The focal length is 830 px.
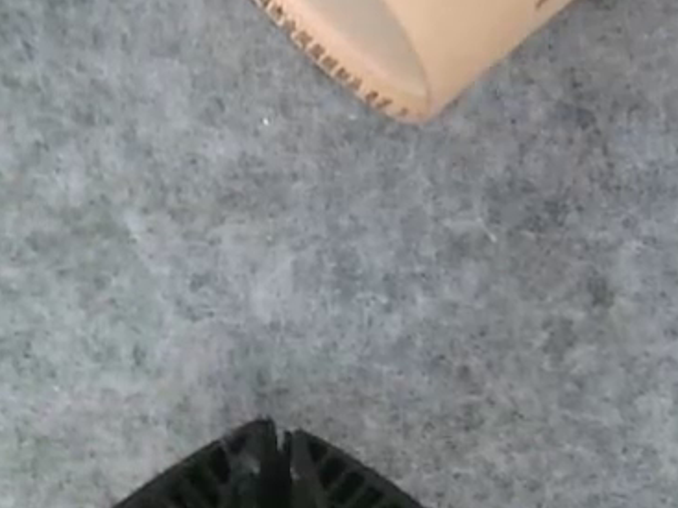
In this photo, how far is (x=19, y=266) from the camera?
5.15 inches

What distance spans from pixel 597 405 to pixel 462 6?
75 millimetres

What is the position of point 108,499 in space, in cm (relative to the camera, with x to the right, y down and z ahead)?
(-3.6, 3.8, 12.8)

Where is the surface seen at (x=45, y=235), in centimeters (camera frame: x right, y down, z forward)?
(-4.6, -0.3, 13.2)

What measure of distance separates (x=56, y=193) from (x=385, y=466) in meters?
0.07

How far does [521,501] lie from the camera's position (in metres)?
0.14

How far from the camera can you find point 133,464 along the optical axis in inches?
5.07

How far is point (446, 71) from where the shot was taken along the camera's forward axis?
0.11 m

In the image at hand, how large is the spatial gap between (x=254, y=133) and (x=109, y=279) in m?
0.03

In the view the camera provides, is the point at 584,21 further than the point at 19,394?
Yes

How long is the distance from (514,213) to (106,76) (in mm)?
72

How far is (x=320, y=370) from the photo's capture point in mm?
136

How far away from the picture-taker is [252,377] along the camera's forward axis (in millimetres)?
134

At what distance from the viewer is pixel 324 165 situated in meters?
0.14

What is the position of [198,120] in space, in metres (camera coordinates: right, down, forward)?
(-0.023, -0.022, 0.140)

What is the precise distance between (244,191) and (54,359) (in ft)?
0.13

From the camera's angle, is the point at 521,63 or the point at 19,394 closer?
the point at 19,394

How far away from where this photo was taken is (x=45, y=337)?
130 millimetres

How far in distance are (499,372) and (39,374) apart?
0.07 metres

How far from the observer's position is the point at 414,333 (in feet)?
0.46
